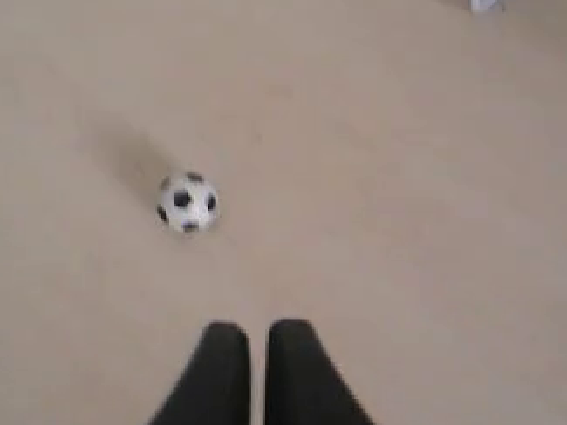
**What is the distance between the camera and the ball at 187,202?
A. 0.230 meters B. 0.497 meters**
B. 0.497 meters

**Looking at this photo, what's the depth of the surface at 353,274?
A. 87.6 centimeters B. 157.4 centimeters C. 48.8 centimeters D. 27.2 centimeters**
C. 48.8 centimeters

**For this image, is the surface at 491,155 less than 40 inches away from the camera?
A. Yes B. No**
A. Yes

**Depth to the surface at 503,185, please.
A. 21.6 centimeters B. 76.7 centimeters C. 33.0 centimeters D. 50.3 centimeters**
D. 50.3 centimeters

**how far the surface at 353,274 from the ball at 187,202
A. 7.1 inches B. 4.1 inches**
B. 4.1 inches

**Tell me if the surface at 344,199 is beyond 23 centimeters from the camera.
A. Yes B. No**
A. Yes

